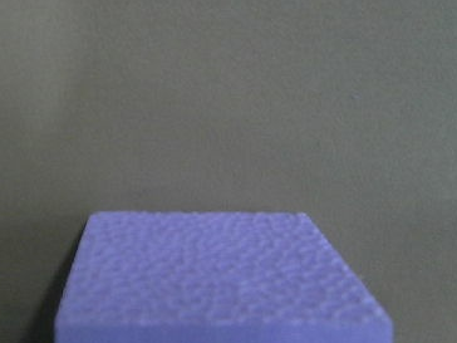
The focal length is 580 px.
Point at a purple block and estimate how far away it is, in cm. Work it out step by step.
Location: (187, 305)
Edges: (60, 306), (379, 306)
Size in the image = 379 - 60 = 319 px
Actual size ≈ 5.9 cm
Distance = focal length * actual size / size in the image = 580 * 5.9 / 319 = 10.7 cm
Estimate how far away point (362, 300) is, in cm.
11.1
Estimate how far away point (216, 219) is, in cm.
15.6
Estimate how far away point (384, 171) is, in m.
0.161
